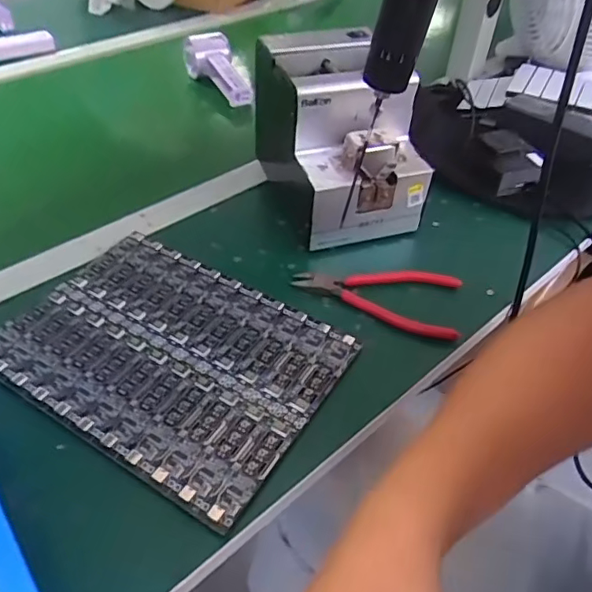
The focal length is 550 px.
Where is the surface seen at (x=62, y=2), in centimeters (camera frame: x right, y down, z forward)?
(-47.8, -60.0, 112.8)

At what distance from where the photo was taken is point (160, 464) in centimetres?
37.5

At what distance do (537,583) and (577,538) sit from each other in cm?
5.9

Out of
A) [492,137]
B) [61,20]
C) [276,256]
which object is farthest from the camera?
[61,20]

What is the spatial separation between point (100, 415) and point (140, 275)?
152mm

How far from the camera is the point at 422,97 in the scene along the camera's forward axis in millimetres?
701

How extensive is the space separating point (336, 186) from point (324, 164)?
32 millimetres

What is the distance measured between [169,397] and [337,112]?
0.296m

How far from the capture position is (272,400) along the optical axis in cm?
41.7

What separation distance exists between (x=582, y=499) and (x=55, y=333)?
491mm

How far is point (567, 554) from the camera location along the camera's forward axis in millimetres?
446

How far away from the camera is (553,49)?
2.643ft

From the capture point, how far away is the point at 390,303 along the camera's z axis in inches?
20.81

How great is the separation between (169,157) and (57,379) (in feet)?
3.571

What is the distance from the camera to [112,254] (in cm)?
52.7

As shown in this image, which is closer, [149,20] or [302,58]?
[302,58]

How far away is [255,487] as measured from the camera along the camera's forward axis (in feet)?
1.200

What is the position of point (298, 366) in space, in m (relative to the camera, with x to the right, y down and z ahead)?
(0.002, 0.056, 0.442)

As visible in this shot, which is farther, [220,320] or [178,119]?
[178,119]

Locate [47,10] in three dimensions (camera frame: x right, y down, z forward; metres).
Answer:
(-0.525, -0.603, 1.165)

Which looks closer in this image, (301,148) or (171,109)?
(301,148)

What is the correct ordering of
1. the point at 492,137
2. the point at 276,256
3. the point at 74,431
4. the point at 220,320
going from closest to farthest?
the point at 74,431 → the point at 220,320 → the point at 276,256 → the point at 492,137

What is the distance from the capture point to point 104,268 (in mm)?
515
